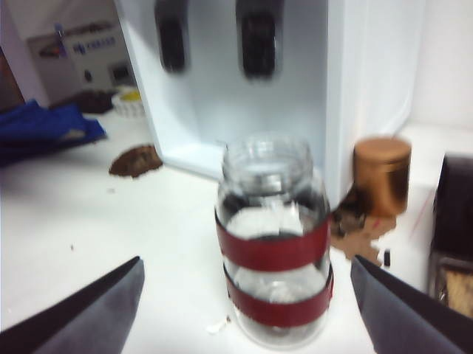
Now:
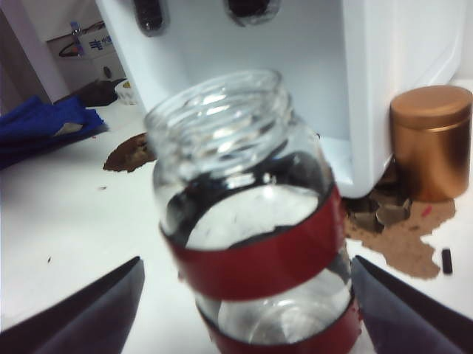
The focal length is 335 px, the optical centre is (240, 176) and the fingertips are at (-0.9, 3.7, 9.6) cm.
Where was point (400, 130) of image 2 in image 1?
[360, 166]
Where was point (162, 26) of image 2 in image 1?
[184, 70]
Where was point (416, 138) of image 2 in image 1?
[371, 172]
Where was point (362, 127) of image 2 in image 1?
[334, 161]
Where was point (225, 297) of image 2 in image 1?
[249, 268]
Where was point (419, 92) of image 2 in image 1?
[375, 140]
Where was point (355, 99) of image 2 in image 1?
[330, 142]
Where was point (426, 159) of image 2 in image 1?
[378, 187]
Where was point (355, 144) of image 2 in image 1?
[327, 172]
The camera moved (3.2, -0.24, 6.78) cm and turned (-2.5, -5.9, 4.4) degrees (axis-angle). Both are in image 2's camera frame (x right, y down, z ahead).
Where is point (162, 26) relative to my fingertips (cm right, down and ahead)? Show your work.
In image 1: (184, 70)
Lens distortion: small
Corrected for the turn = (184, 70) rotated by (2.5, 5.9, -4.4) degrees = (210, 59)
Parallax in x = 210 - 162 = 48 px
Pixels from centre = 210 - 240 = -30 px
Depth = (focal length × move right - pixels from centre × move ahead) / parallax = (335 × 3.2 - (-30) × 6.78) / 48 = (1072 - (-203.4)) / 48 = 1275.4 / 48 = 26.6 cm
Right of the camera = (x - centre x) × depth / focal length = (162 - 240) × 26.6 / 335 = -6.2 cm
Down from the camera = (y - centre y) × depth / focal length = (26 - 176) × 26.6 / 335 = -11.9 cm
Offset = (right, down, depth) - fingertips = (-6.2, -11.9, 26.6) - (-0.9, 3.7, 9.6) = (-5.3, -15.6, 17.0) cm
Between the fingers? no
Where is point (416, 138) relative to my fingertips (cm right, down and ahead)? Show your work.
In image 1: (371, 172)
Lens distortion: small
Corrected for the turn = (371, 172) rotated by (2.5, 5.9, -4.4) degrees = (412, 145)
Parallax in y = 145 - 138 = 7 px, too small to triangulate
Depth ≈ 21.3 cm
Right of the camera = (x - centre x) × depth / focal length = (416 - 240) × 21.3 / 335 = 11.2 cm
Down from the camera = (y - centre y) × depth / focal length = (138 - 176) × 21.3 / 335 = -2.4 cm
Offset = (right, down, depth) - fingertips = (11.2, -2.4, 21.3) - (-0.9, 3.7, 9.6) = (12.1, -6.1, 11.7) cm
Between the fingers? no
